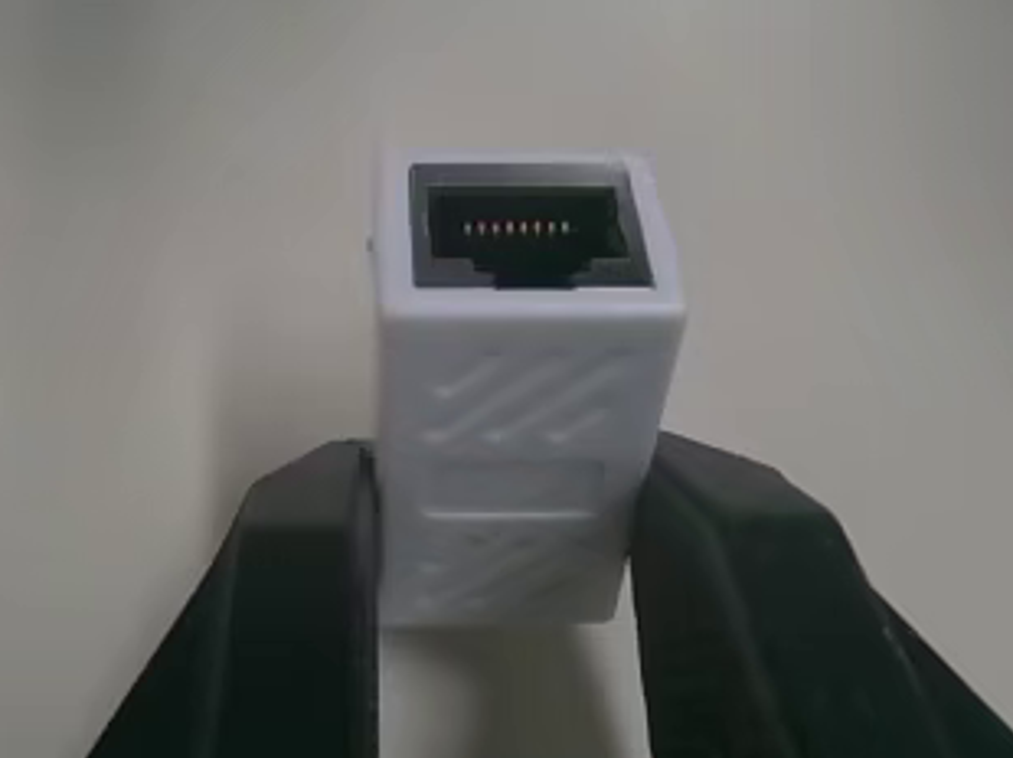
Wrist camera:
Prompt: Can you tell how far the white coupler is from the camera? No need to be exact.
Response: 3 in or so.

